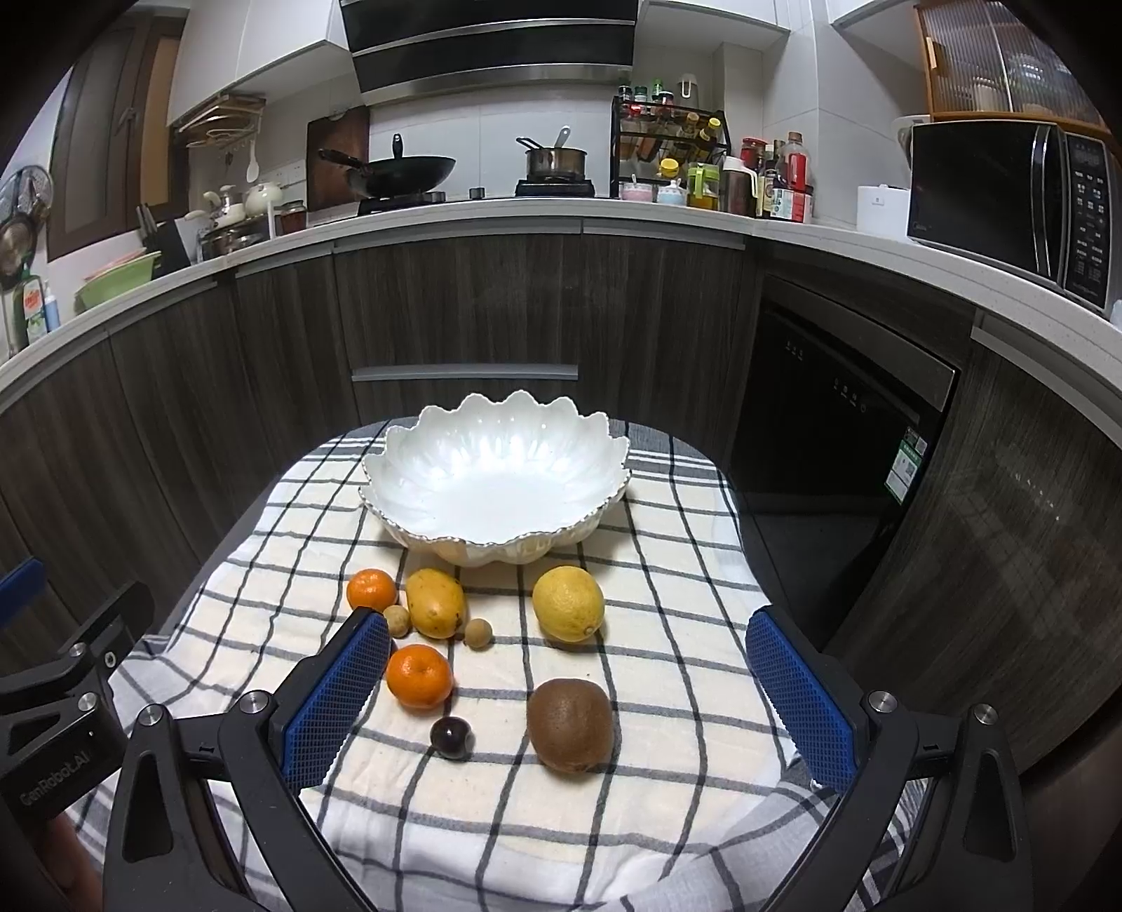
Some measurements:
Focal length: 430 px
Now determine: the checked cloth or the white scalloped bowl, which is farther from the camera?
The white scalloped bowl is more distant.

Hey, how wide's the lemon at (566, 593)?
About 2.1 in across.

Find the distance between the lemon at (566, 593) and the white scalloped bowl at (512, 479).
Straight line: 8.9 in.

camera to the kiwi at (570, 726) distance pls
The depth is 8.8 in.

